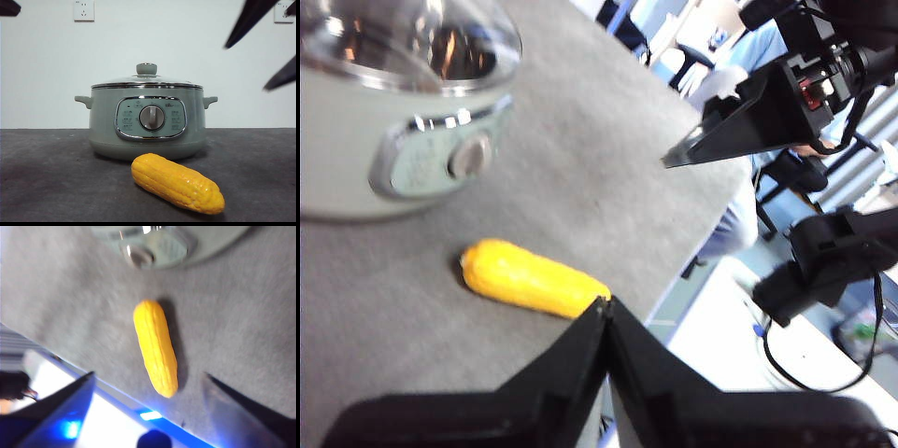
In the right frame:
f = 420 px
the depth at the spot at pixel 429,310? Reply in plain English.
Maybe 0.306 m.
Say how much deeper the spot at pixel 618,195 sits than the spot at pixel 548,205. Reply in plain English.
That's about 0.084 m.
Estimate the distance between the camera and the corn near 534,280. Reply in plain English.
Maybe 0.328 m.
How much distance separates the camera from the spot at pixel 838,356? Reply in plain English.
Its depth is about 0.583 m.
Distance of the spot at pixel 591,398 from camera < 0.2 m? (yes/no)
yes
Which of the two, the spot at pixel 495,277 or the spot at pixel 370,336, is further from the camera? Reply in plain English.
My answer is the spot at pixel 495,277.
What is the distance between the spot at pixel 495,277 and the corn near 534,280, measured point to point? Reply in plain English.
About 0.030 m.
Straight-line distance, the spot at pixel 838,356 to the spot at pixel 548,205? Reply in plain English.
Estimated: 0.448 m.
